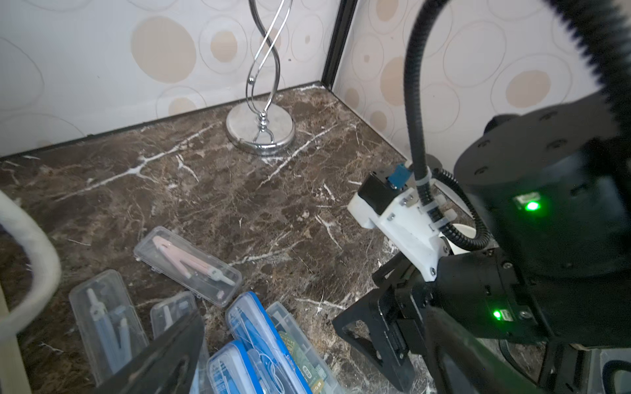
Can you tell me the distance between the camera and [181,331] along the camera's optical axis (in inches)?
3.16

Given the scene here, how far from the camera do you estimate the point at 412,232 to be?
0.180m

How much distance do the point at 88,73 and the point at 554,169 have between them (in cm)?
55.8

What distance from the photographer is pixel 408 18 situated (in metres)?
0.483

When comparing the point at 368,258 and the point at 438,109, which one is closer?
the point at 368,258

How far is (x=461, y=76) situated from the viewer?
1.480 ft

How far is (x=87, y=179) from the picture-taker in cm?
33.6

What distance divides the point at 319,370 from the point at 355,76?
0.650 m

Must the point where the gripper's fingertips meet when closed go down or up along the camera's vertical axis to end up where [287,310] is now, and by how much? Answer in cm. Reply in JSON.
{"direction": "down", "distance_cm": 9.2}

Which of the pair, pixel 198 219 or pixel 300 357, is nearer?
pixel 300 357

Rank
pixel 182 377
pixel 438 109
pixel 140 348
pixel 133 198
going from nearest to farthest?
pixel 182 377 → pixel 140 348 → pixel 133 198 → pixel 438 109

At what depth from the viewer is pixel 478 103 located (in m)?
0.446

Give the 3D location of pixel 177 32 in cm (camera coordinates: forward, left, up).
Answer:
(39.4, 24.2, 27.4)

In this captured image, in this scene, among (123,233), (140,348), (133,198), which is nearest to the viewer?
(140,348)

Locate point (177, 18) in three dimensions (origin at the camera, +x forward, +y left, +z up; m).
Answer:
(0.380, 0.233, 0.289)

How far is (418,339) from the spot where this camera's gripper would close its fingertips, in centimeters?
10.6

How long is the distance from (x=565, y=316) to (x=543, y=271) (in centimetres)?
3.1

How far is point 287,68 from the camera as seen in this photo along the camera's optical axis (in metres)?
0.594

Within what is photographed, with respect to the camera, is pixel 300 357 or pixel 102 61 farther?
pixel 102 61

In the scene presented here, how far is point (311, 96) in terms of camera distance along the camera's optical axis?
600 mm

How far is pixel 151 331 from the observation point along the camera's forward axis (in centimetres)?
25.3

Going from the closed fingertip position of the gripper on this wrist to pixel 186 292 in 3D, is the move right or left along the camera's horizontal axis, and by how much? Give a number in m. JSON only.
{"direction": "left", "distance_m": 0.156}

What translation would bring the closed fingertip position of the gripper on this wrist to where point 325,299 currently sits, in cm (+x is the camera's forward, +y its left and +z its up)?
(22.1, -1.8, -8.8)

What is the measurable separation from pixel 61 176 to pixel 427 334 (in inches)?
19.44

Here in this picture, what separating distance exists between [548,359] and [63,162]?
0.805m

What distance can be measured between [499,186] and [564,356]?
0.467 m

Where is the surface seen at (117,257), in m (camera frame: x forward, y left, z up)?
(0.289, 0.256, -0.075)
